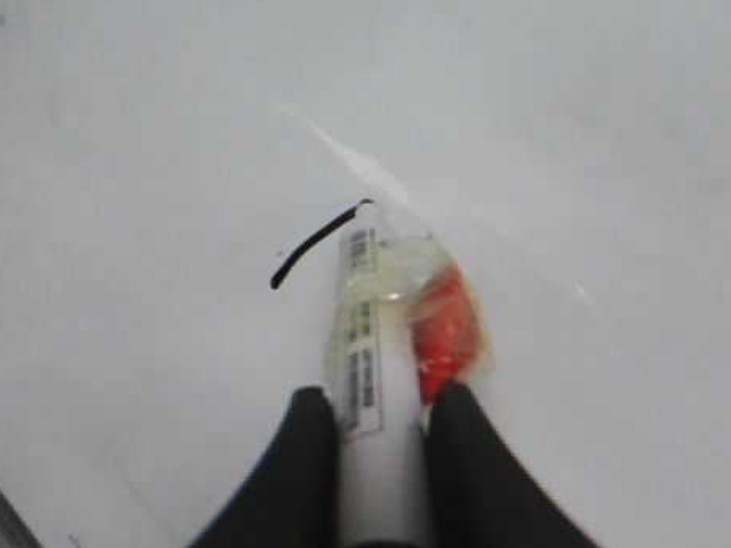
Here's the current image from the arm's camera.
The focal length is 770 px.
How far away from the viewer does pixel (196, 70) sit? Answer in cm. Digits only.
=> 23.9
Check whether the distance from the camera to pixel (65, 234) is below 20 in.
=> Yes
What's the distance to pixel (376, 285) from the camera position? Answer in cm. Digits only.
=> 13.3
